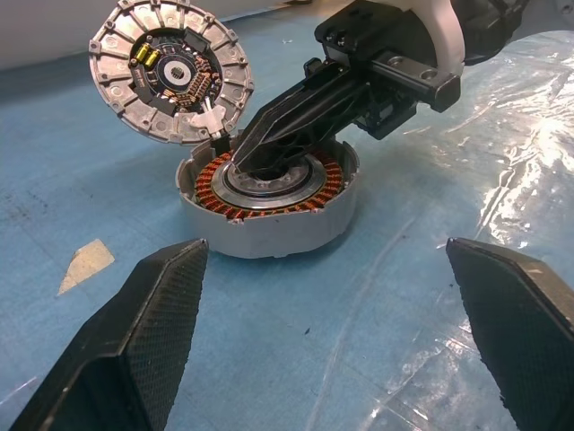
<question>What distance is pixel (379, 59) from the camera at?
Options: 14.1 inches | 21.6 inches | 6.1 inches | 9.3 inches</question>
<answer>6.1 inches</answer>
<question>What distance is pixel (116, 86) from the camera at?
Options: 3.3 inches | 5.0 inches | 7.3 inches</question>
<answer>7.3 inches</answer>
<question>What distance is pixel (547, 97) from the camera at?
Options: 4.2 inches | 12.8 inches | 8.8 inches | 6.1 inches</question>
<answer>12.8 inches</answer>
